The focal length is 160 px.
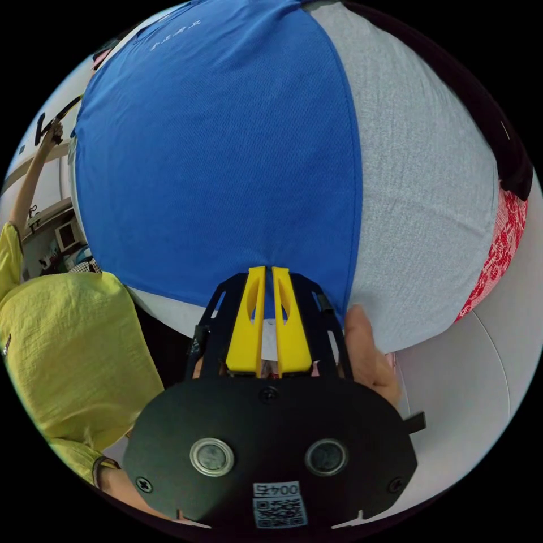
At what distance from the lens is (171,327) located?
0.32m

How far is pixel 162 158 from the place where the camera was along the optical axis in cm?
13.0

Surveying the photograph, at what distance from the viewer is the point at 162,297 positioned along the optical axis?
268mm

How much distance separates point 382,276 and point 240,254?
16.7 cm

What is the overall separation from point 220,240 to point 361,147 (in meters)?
0.17

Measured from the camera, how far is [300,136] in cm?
10.2

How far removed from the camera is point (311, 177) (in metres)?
0.12

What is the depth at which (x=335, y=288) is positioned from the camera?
0.562ft

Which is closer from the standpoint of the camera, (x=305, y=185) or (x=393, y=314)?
(x=305, y=185)

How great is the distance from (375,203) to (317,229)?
0.06m

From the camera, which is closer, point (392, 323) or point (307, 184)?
point (307, 184)

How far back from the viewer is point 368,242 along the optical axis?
14.0 centimetres

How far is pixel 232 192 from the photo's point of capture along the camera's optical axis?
0.465 ft

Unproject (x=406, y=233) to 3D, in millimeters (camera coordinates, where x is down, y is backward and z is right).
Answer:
(-44, -123, 140)

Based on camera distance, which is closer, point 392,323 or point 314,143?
point 314,143

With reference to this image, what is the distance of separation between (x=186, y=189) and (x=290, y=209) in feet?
0.39

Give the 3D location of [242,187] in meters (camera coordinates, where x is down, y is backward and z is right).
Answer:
(-0.086, -0.137, -0.028)

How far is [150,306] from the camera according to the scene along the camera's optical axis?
0.30m

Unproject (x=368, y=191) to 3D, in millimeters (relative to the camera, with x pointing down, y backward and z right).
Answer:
(-77, -115, 89)

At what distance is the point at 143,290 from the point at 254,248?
271 millimetres

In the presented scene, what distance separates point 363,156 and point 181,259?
0.806 feet
